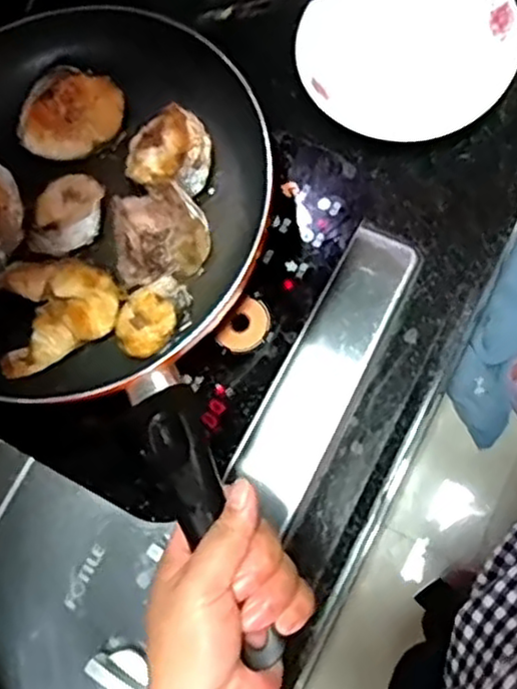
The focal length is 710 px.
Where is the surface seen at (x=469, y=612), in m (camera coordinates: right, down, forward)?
(0.118, 0.149, 0.382)

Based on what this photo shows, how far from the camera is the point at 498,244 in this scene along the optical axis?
0.579 m

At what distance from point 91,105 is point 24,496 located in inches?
12.47

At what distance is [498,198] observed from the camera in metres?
0.589

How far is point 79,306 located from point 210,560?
0.690ft

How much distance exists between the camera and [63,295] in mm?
491

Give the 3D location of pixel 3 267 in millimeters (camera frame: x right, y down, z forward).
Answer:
(-175, -54, 519)

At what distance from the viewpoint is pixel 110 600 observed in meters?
0.558

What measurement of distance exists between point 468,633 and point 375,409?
21.9 centimetres

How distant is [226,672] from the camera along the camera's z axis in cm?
33.6

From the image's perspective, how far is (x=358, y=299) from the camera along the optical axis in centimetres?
58.9

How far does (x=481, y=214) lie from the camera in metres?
0.589

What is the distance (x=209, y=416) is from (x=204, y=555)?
0.145 meters

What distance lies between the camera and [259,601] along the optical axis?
0.352 m

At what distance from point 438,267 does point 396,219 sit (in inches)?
2.24

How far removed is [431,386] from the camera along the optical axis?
559mm

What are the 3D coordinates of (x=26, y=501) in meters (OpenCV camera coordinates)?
(-0.186, 0.128, 0.607)
